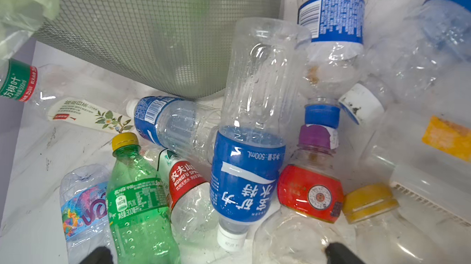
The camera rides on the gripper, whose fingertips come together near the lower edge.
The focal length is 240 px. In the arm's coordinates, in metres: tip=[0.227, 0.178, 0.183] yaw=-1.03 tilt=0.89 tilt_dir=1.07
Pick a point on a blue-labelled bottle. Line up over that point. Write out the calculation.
Blue-labelled bottle: pixel (270, 43)
Going straight down, the gripper lands at: (292, 222)
Error right in the picture ≈ 0.006 m, after correcting for the viewing angle (in raw pixels, the point is left of the landing spot)
Error up in the picture ≈ 0.131 m
Picture right, in the arm's axes = (cos(yaw), sin(yaw)) = (cos(-1.03), sin(-1.03)) = (0.515, -0.857)
Picture up, in the arm's axes = (-sin(yaw), cos(yaw)) = (0.857, 0.515)
Move = error right * picture right + error up * picture up = 0.006 * (0.515, -0.857) + 0.131 * (0.857, 0.515) = (0.115, 0.062) m
Target = tip + move = (0.227, 0.178) + (0.115, 0.062) = (0.342, 0.240) m
Length of the move = sqrt(0.115^2 + 0.062^2) = 0.131 m
Lined up before the move (within 0.02 m)? 0.131 >= 0.02, so no
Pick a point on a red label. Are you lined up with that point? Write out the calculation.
Red label: pixel (309, 192)
Going straight down, the gripper lands at: (292, 222)
Error right in the picture ≈ 0.016 m
Error up in the picture ≈ 0.023 m
Picture right, in the arm's axes = (cos(yaw), sin(yaw)) = (cos(-1.03), sin(-1.03)) = (0.515, -0.857)
Picture up, in the arm's axes = (-sin(yaw), cos(yaw)) = (0.857, 0.515)
Move = error right * picture right + error up * picture up = 0.016 * (0.515, -0.857) + 0.023 * (0.857, 0.515) = (0.028, -0.002) m
Target = tip + move = (0.227, 0.178) + (0.028, -0.002) = (0.255, 0.176) m
Length of the move = sqrt(0.028^2 + (-0.002)^2) = 0.028 m
Lined up (within 0.02 m)? 0.028 >= 0.02, so no
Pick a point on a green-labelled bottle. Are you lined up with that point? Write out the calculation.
Green-labelled bottle: pixel (147, 249)
Going straight down, the gripper lands at: (292, 222)
Error right in the picture ≈ -0.124 m
Error up in the picture ≈ -0.024 m
Picture right, in the arm's axes = (cos(yaw), sin(yaw)) = (cos(-1.03), sin(-1.03)) = (0.515, -0.857)
Picture up, in the arm's axes = (-sin(yaw), cos(yaw)) = (0.857, 0.515)
Move = error right * picture right + error up * picture up = -0.124 * (0.515, -0.857) + (-0.024) * (0.857, 0.515) = (-0.084, 0.094) m
Target = tip + move = (0.227, 0.178) + (-0.084, 0.094) = (0.143, 0.272) m
Length of the move = sqrt((-0.084)^2 + 0.094^2) = 0.126 m
Lined up (within 0.02 m)? 0.126 >= 0.02, so no
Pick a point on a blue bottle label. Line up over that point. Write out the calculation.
Blue bottle label: pixel (330, 14)
Going straight down, the gripper lands at: (292, 222)
Error right in the picture ≈ 0.050 m
Error up in the picture ≈ 0.165 m
Picture right, in the arm's axes = (cos(yaw), sin(yaw)) = (cos(-1.03), sin(-1.03)) = (0.515, -0.857)
Picture up, in the arm's axes = (-sin(yaw), cos(yaw)) = (0.857, 0.515)
Move = error right * picture right + error up * picture up = 0.050 * (0.515, -0.857) + 0.165 * (0.857, 0.515) = (0.167, 0.042) m
Target = tip + move = (0.227, 0.178) + (0.167, 0.042) = (0.394, 0.220) m
Length of the move = sqrt(0.167^2 + 0.042^2) = 0.172 m
Lined up before the move (within 0.02 m)? 0.172 >= 0.02, so no
